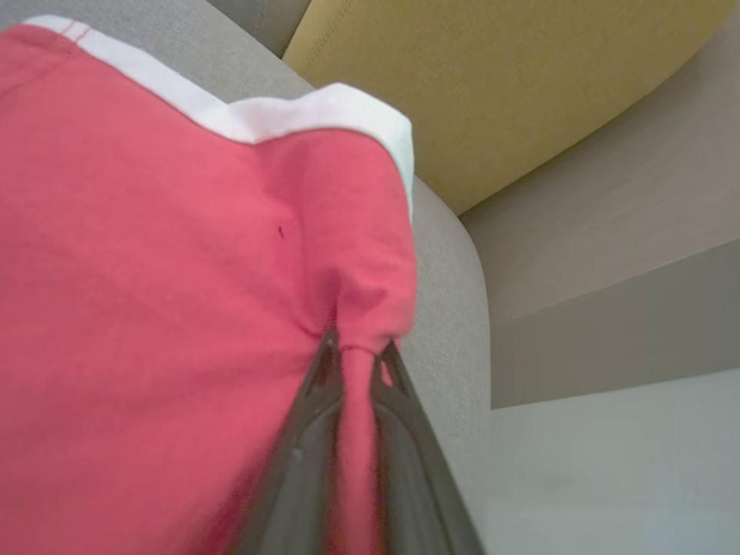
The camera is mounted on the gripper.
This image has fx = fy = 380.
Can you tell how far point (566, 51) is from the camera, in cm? approximately 36.1 cm
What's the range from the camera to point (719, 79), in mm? approximately 381 mm
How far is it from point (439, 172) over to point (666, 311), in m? approximately 0.280 m
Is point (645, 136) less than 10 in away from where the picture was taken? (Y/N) N
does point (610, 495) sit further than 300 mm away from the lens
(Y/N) Y
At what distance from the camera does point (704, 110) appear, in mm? approximately 378 mm
